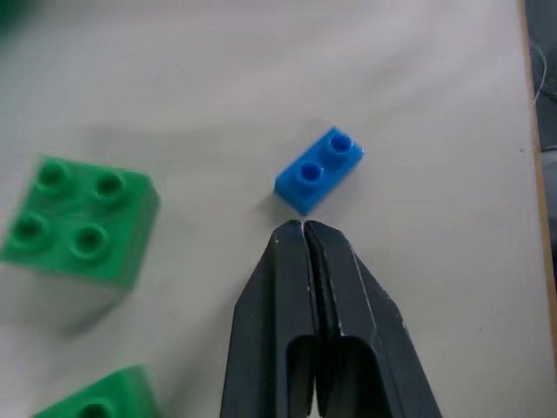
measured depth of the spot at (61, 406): 3.2 inches
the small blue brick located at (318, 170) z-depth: 4.7 inches
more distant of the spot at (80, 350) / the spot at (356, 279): the spot at (80, 350)
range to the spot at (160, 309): 4.0 inches
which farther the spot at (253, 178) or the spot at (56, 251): the spot at (253, 178)
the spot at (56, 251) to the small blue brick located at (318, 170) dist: 3.3 inches
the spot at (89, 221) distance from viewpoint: 3.8 inches
